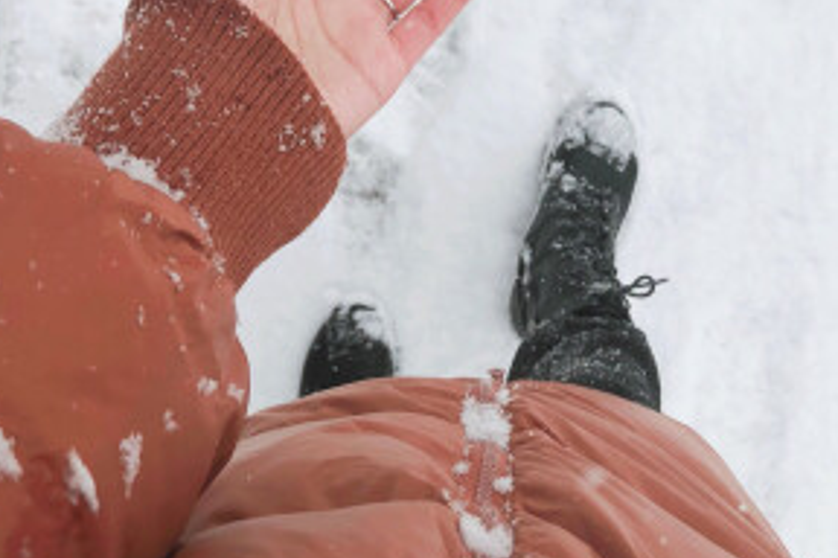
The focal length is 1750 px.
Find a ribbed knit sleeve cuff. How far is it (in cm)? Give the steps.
Location: (213, 117)
Edges: (126, 13), (306, 225)
Size in the image = √((306 - 126)² + (225 - 13)²) = 278 px
True size ≈ 10.3 cm
Depth = focal length · true size / size in the image = 1750 · 10.3 / 278 = 64.8 cm
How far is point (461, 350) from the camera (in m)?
0.88
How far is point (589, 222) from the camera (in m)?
0.86
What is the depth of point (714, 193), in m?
0.89
